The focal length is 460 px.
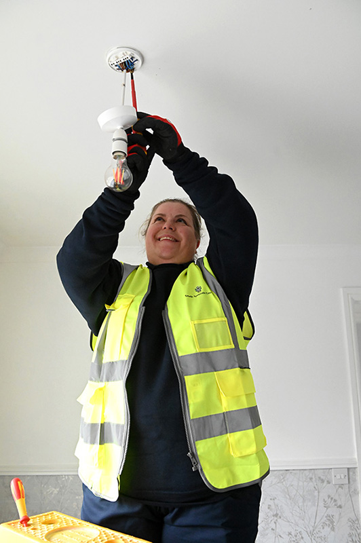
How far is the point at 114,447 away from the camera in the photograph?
111cm

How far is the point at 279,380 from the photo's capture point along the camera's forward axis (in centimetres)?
300

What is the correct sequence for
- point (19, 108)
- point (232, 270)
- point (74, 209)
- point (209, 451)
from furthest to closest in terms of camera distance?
point (74, 209)
point (19, 108)
point (232, 270)
point (209, 451)

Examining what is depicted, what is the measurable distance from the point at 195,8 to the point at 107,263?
0.77 m

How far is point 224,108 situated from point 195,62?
29cm

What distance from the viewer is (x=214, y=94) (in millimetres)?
1709

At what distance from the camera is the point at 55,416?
3008mm

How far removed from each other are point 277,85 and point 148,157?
75 centimetres

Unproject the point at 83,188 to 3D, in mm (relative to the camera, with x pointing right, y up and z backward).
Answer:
(-506, 432, -2416)

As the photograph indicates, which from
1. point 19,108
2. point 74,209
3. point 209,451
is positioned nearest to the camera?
point 209,451

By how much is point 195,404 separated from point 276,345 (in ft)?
6.79

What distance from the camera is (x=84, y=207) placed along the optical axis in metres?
2.64

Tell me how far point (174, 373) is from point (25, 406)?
2.23 meters

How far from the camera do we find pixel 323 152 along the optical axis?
210 centimetres

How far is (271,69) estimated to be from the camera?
62.1 inches

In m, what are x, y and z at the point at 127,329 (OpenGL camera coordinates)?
(-0.14, -0.15, -1.20)

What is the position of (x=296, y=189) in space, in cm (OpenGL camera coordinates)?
(61, 43, -243)

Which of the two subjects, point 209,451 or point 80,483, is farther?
point 80,483

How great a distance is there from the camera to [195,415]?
1.08 meters

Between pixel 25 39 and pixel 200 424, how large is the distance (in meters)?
1.26

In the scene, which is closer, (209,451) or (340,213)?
(209,451)

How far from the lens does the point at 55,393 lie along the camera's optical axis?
10.0 ft
